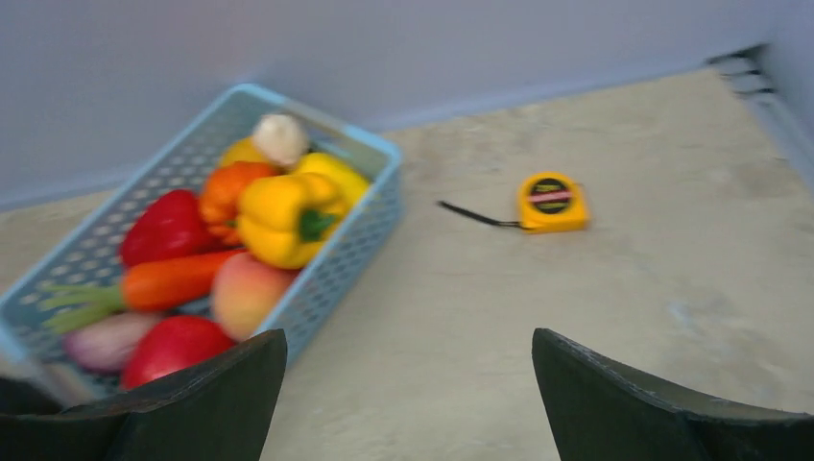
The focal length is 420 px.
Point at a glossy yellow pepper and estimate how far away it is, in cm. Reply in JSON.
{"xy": [292, 206], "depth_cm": 29.5}
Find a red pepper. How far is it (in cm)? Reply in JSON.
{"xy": [168, 234], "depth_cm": 36.1}
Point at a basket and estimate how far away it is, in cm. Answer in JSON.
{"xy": [83, 261], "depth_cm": 36.2}
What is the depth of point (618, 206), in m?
0.384
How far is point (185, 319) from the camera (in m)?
0.316
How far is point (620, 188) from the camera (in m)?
0.394
